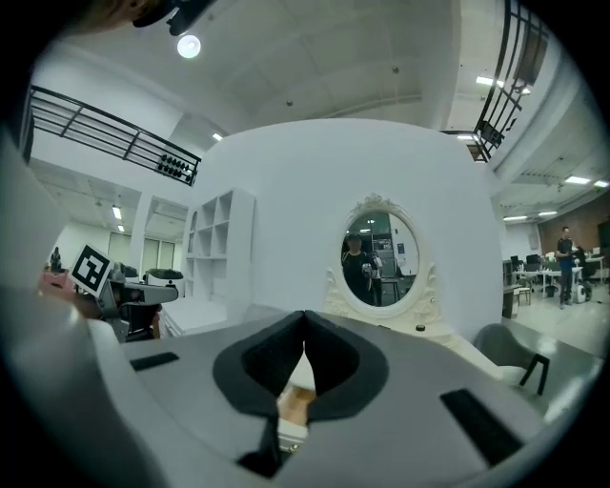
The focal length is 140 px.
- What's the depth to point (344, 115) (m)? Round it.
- About 3.64 m
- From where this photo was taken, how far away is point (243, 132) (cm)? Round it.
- About 188 cm
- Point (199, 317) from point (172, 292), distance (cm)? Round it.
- About 106 cm
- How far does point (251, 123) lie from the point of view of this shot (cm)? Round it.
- About 388 cm
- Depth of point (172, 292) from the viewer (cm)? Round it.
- About 21 cm
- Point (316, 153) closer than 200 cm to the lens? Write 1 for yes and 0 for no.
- 1
